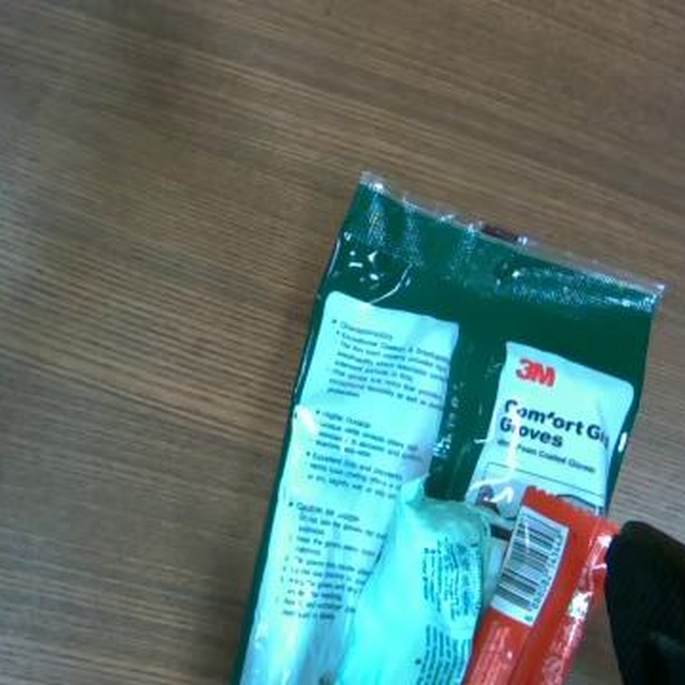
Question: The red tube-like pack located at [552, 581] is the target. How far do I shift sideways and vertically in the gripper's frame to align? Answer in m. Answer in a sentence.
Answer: The gripper should go 0.082 meters to the right and 0.076 meters down.

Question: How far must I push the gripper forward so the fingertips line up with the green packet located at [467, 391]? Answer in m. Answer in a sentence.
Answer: The forward distance from the fingertips along the gripper's pointing direction to the green packet located at [467, 391] is 0.127 meters.

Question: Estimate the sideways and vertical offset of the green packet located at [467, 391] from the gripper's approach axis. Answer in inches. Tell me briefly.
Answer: It's 2.7 inches to the right and 1.7 inches down.

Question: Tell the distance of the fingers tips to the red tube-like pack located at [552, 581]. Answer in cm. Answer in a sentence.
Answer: The red tube-like pack located at [552, 581] sits 13.0 centimeters from the gripper's fingertips.

